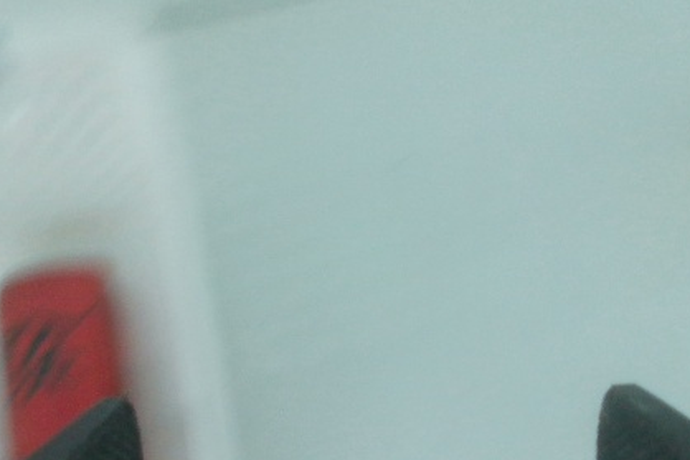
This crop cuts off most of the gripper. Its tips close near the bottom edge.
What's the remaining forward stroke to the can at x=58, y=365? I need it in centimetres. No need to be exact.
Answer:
18
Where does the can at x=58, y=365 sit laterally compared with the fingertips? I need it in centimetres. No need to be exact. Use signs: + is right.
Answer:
-12
